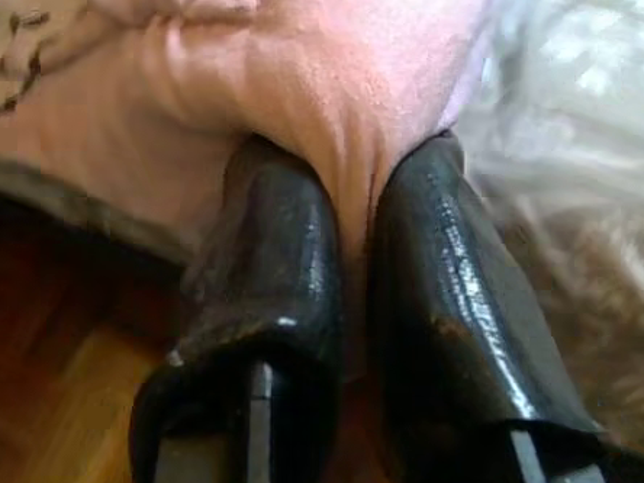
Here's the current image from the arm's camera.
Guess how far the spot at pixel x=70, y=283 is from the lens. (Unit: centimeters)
83.0

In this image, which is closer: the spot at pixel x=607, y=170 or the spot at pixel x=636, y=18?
spot at pixel x=607, y=170

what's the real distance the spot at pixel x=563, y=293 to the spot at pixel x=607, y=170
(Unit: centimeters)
10.0

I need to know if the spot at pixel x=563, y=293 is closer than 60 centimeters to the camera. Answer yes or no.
Yes.

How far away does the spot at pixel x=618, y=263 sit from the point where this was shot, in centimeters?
40.3

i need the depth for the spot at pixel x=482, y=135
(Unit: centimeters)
43.3

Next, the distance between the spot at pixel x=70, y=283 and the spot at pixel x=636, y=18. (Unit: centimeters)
76.5

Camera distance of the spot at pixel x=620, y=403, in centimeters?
44.2

